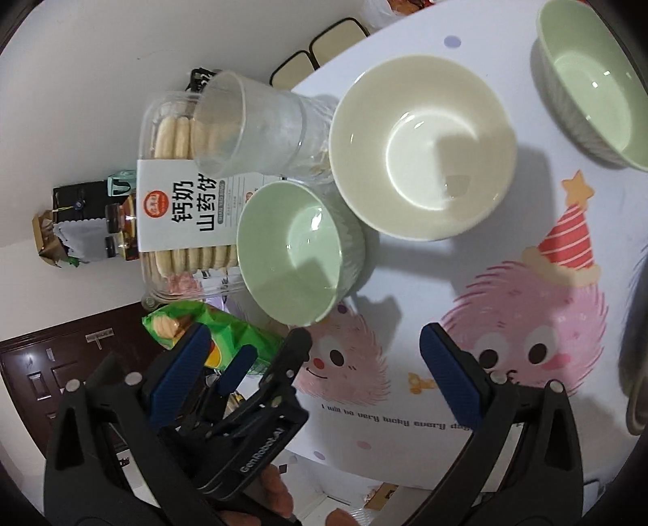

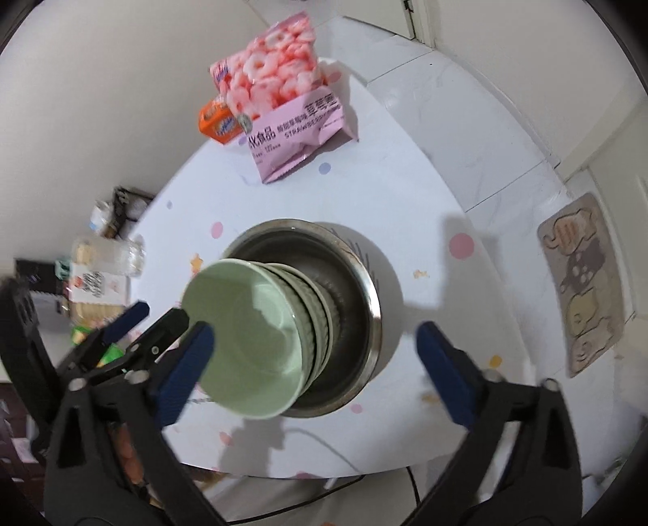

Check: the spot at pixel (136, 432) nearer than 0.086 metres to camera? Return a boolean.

true

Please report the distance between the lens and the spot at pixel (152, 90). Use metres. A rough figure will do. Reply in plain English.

It's 0.61 metres away.

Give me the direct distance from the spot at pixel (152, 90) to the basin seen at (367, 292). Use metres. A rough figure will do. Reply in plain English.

Roughly 0.97 metres in a straight line.

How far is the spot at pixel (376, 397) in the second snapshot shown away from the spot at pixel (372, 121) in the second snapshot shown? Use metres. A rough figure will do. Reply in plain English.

~0.30 metres

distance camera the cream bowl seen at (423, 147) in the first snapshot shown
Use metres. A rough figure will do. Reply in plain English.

Estimated at 0.17 metres.

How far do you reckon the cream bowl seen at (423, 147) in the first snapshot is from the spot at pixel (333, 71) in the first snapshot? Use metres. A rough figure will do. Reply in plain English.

roughly 0.12 metres

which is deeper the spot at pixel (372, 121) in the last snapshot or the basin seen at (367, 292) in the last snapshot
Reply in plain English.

The spot at pixel (372, 121) in the last snapshot is the more distant one.

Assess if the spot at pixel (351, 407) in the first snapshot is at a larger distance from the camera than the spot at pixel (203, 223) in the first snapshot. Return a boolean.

true

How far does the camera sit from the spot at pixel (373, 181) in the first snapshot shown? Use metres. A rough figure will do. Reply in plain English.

Roughly 0.17 metres.

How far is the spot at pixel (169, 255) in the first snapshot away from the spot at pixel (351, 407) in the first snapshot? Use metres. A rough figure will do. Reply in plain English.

Approximately 0.27 metres.

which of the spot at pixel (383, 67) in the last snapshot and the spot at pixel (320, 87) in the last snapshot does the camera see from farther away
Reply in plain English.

The spot at pixel (383, 67) in the last snapshot is more distant.

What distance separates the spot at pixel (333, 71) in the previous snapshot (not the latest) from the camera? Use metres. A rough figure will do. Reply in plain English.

The camera is 0.20 metres from the spot at pixel (333, 71) in the previous snapshot (not the latest).

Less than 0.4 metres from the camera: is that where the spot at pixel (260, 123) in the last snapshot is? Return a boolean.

true

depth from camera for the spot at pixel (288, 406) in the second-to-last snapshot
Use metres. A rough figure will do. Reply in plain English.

I'd estimate 0.11 metres.

